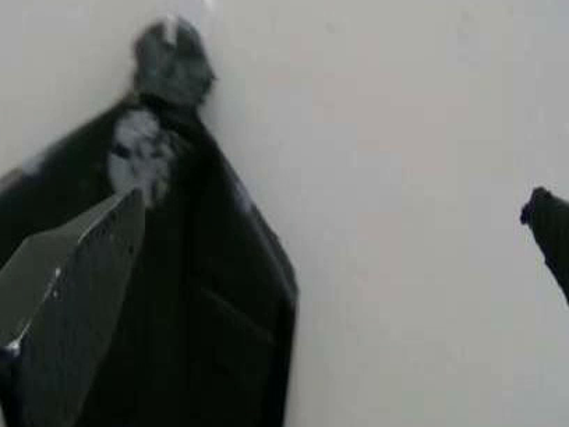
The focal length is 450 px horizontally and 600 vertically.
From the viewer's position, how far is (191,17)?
17.24 inches

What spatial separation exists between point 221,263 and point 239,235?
26mm

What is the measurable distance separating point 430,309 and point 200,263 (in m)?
0.229

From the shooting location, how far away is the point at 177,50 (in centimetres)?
41.0

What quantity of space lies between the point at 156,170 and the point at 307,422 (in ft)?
0.793

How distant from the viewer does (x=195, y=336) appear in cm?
42.5

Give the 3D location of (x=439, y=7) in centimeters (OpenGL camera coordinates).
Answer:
(15.0, 14.9, -43.1)

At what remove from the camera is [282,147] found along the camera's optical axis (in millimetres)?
446

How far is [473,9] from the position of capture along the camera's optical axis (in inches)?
16.94

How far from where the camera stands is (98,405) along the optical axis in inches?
17.32

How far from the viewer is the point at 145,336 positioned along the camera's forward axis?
17.01 inches

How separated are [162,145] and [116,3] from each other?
0.132 meters

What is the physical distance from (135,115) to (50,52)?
122 millimetres

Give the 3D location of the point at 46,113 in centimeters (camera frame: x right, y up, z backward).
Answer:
(-23.7, 7.5, -44.9)

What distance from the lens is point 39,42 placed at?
1.454 feet

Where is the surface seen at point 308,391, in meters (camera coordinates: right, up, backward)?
(0.025, -0.135, -0.466)

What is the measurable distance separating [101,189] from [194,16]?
15.3 cm

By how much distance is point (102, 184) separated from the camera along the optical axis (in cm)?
42.5
